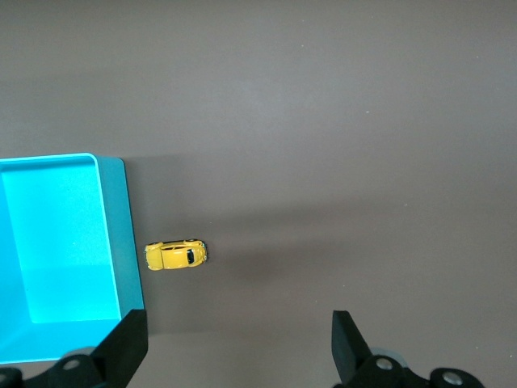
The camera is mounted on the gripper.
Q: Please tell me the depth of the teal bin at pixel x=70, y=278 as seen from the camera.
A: 22.9 in from the camera.
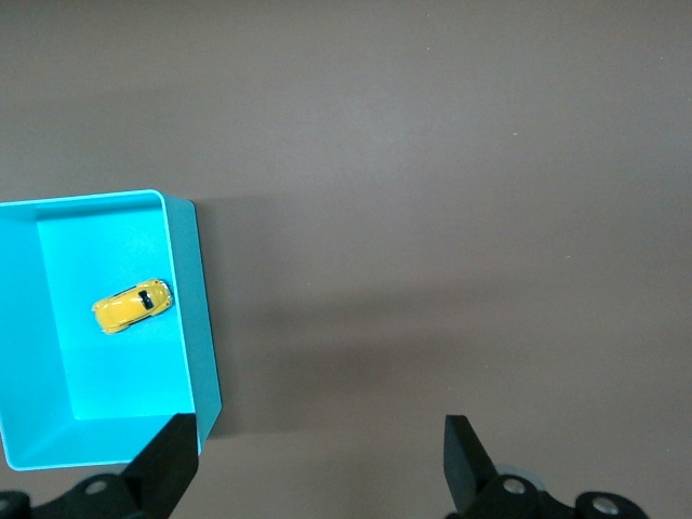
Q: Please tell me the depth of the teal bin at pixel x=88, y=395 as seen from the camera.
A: 23.7 in from the camera.
